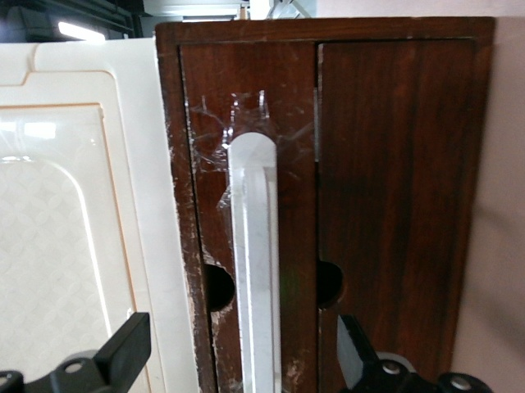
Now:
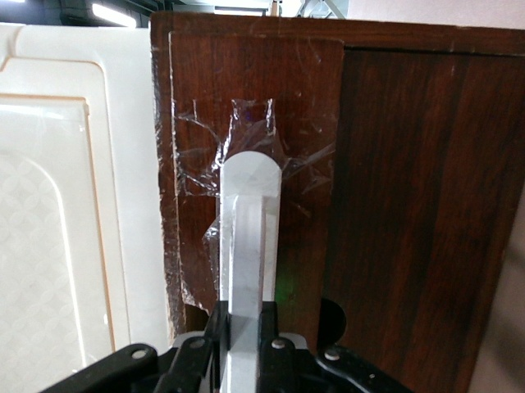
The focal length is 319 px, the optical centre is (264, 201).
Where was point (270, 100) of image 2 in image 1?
[261, 91]
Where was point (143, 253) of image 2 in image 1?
[160, 238]
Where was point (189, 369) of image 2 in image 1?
on the gripper
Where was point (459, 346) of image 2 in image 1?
[444, 293]
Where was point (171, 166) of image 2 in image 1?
[181, 155]
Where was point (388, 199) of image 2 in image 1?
[370, 168]
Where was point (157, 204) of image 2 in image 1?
[170, 191]
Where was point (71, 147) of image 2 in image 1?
[89, 148]
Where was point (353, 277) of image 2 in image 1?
[347, 240]
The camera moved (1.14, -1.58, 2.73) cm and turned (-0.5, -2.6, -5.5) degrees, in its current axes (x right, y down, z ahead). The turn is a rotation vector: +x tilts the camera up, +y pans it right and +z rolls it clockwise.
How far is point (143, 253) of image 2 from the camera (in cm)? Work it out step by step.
Match in image 1: (160, 238)
Lens distortion: small
Without the rotation = (160, 238) rotated by (0.5, 2.6, 5.5) degrees = (173, 225)
Disparity in x = 173 - 143 = 30 px
Pixels from centre = 173 - 264 = -91 px
Depth = (focal length · move right - pixels from centre · move ahead) / disparity = (319 · 1.14 - (-91) · 2.73) / 30 = (363.66 - (-248.43)) / 30 = 612.09 / 30 = 20.4 cm
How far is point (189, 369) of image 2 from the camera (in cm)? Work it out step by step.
Match in image 1: it moves with the camera, so can't triangulate
Depth ≈ 9.5 cm
